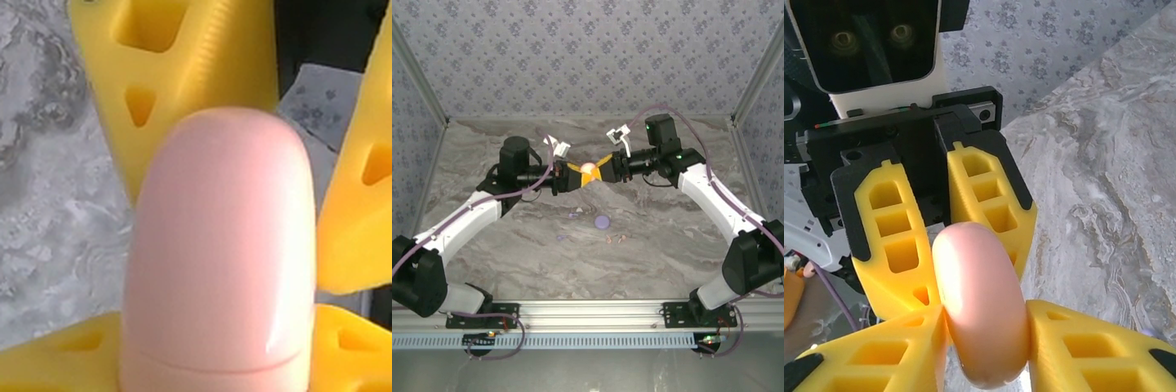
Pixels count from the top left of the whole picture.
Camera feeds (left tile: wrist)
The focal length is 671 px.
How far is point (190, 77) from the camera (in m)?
0.098
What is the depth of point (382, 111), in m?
0.083
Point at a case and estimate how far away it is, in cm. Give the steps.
Pixel: (218, 287)
Endpoints: (121, 307), (314, 307)
Span in the image = 314 - 121 = 193 px
Actual span: about 1.9 cm
Depth = focal length * actual span / span in the image = 671 * 1.9 / 193 = 6.6 cm
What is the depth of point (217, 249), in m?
0.063
